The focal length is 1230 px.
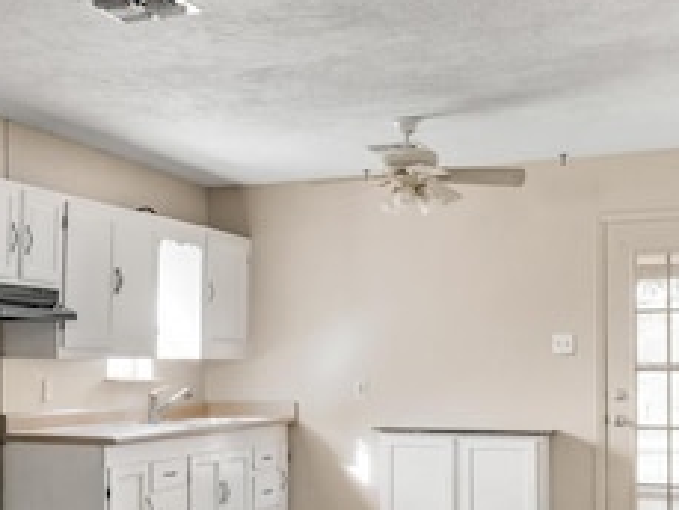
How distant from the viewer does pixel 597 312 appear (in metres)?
7.47

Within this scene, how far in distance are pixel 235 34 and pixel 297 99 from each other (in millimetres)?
1115

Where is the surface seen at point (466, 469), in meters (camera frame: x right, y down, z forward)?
(0.72, 1.24, 7.26)

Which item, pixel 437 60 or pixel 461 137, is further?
pixel 461 137

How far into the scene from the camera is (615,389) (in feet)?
24.3

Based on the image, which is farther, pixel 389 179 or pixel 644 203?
pixel 644 203

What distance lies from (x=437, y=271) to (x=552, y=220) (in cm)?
72

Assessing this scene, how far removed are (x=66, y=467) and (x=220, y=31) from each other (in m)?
2.27

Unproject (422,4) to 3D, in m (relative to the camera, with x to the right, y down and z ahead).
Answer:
(0.26, -0.83, 4.35)

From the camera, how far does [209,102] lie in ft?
18.7

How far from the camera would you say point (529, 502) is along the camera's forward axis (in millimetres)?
7129

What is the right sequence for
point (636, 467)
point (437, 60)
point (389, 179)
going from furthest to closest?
point (636, 467) > point (389, 179) > point (437, 60)

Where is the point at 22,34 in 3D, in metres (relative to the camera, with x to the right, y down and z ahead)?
(-1.16, -0.81, 4.47)

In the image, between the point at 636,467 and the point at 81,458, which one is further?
the point at 636,467

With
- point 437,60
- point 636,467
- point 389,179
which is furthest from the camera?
point 636,467

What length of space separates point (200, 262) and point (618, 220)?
2386mm

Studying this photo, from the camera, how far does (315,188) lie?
8094mm

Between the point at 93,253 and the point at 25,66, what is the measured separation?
144cm

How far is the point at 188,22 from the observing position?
14.6ft

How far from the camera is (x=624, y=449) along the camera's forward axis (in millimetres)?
7366

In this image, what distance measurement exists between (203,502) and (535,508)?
1884mm

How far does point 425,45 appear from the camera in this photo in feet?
16.0

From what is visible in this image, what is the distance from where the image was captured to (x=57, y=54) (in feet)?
15.7
